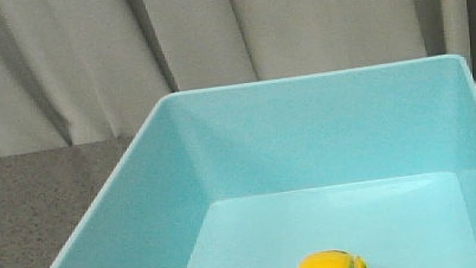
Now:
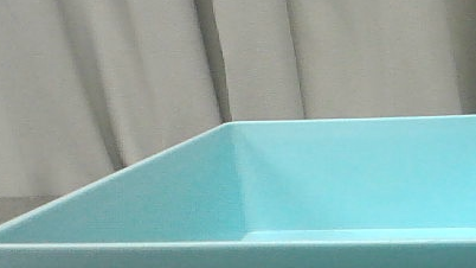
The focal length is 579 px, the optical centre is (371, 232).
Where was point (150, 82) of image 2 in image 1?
[64, 24]
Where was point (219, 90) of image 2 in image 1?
[144, 20]
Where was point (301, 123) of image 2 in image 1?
[246, 87]
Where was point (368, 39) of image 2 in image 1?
out of view
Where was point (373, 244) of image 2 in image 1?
out of view
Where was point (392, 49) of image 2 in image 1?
out of view
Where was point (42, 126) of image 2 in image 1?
out of view
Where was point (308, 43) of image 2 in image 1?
out of view
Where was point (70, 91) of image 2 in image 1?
out of view
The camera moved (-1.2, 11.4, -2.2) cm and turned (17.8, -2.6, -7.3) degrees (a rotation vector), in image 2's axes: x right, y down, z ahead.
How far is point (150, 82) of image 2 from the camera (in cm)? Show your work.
Same point in image 1: (64, 24)
Lens distortion: small
Without the rotation = (64, 24) rotated by (-17.8, 2.6, 7.3) degrees = (131, 182)
Parallax in y = 182 - 82 = 100 px
Pixels from centre = 182 - 232 = -50 px
Depth = (focal length * move down - pixels from centre * move ahead) / parallax = (579 * 11.4 - (-50) * (-2.2)) / 100 = (6600.6 - 110) / 100 = 6490.6 / 100 = 64.9 cm
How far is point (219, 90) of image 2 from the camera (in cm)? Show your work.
Same point in image 1: (144, 20)
Lens distortion: small
Without the rotation = (144, 20) rotated by (-17.8, 2.6, 7.3) degrees = (203, 187)
Parallax in y = 187 - 90 = 97 px
Pixels from centre = 187 - 232 = -45 px
Depth = (focal length * move down - pixels from centre * move ahead) / parallax = (579 * 11.4 - (-45) * (-2.2)) / 97 = (6600.6 - 99) / 97 = 6501.6 / 97 = 67.0 cm
